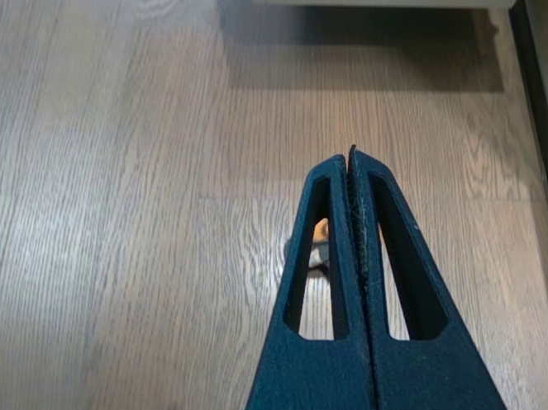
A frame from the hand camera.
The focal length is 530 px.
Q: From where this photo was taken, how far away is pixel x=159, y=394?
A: roughly 26.1 inches
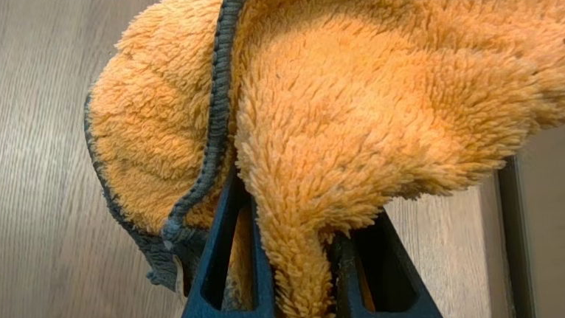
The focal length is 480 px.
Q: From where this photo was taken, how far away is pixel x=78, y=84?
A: roughly 27.8 inches
